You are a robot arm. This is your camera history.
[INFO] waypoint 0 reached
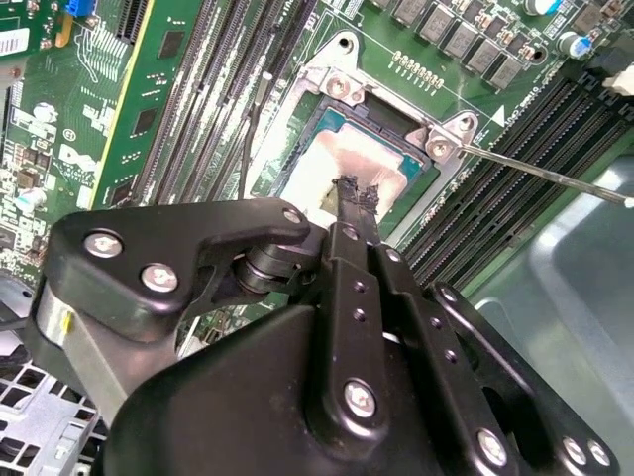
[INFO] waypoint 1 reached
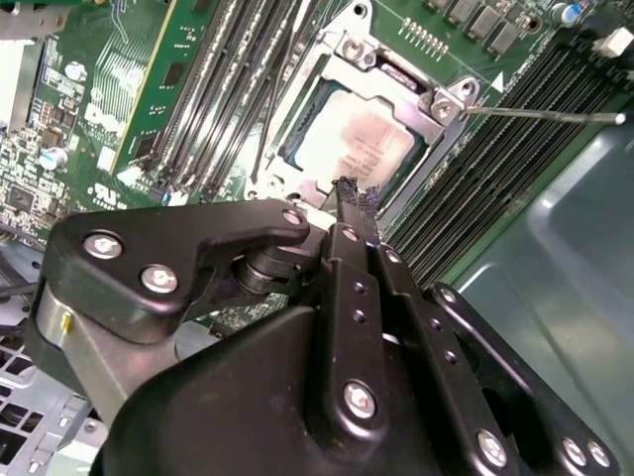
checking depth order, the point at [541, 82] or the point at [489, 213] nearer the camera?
the point at [541, 82]
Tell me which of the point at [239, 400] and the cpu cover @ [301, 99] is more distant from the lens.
the cpu cover @ [301, 99]
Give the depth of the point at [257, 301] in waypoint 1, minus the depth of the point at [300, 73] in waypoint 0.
-3.6 centimetres
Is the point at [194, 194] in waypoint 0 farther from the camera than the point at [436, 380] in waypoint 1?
yes
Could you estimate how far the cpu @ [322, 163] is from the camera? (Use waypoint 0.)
approximately 15.8 centimetres
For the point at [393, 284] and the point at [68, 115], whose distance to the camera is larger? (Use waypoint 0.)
the point at [68, 115]
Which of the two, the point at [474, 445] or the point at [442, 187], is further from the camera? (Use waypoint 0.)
the point at [442, 187]
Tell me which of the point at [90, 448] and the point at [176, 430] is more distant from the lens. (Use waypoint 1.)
the point at [90, 448]
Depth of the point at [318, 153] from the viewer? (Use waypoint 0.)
approximately 15.5 centimetres
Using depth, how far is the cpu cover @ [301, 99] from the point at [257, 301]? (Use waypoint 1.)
approximately 9.8 centimetres
